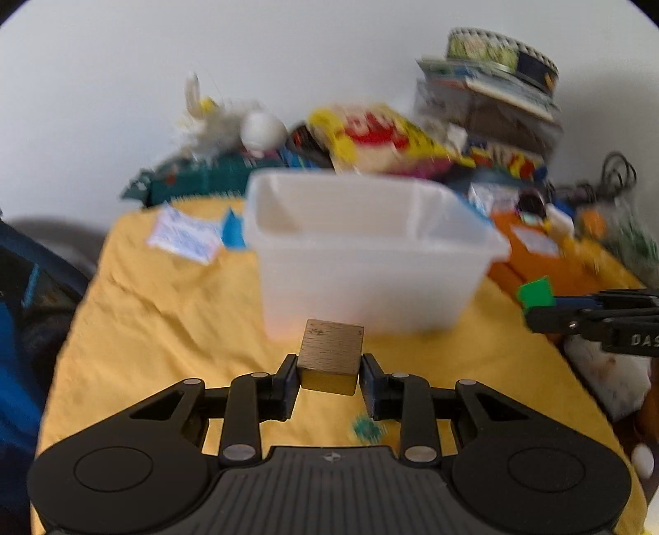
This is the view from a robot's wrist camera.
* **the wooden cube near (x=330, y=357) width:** 2.9 cm
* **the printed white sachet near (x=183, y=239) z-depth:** 41.9 cm
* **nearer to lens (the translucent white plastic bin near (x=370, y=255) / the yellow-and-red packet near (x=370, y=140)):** The translucent white plastic bin
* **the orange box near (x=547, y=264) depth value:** 37.9 cm
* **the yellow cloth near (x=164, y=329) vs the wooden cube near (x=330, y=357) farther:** The yellow cloth
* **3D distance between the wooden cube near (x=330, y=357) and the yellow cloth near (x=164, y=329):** 23.9 cm
